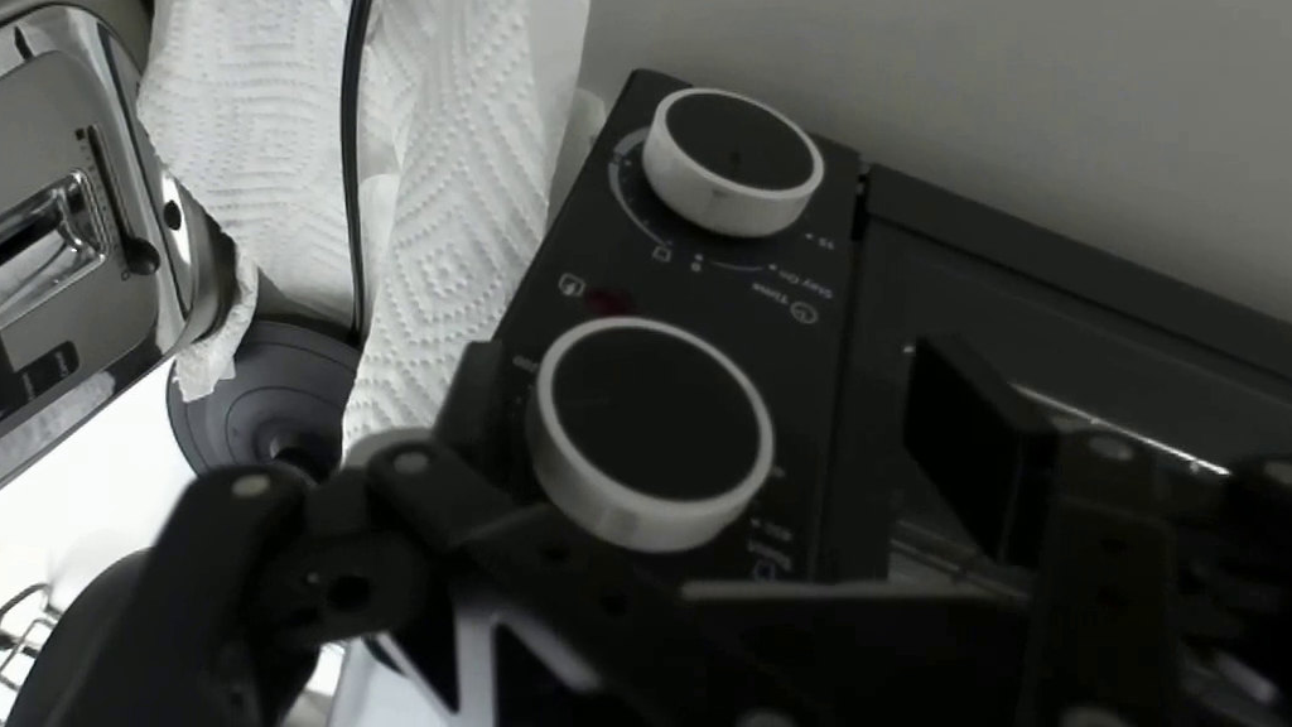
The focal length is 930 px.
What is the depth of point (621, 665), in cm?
7.7
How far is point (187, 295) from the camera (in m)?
0.346
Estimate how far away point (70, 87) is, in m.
0.286
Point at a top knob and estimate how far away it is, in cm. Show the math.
Location: (731, 157)
Edge pixels: (652, 125), (807, 203)
Size in pixels = √((807 − 652)² + (203 − 125)²) = 174 px
Real size ≈ 4.0 cm
Depth = focal length × real size / size in pixels = 930 × 4.0 / 174 = 21.4 cm
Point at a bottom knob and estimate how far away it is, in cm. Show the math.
Location: (647, 413)
Edge pixels: (536, 380), (756, 490)
Size in pixels = √((756 − 536)² + (490 − 380)²) = 246 px
Real size ≈ 4.0 cm
Depth = focal length × real size / size in pixels = 930 × 4.0 / 246 = 15.1 cm
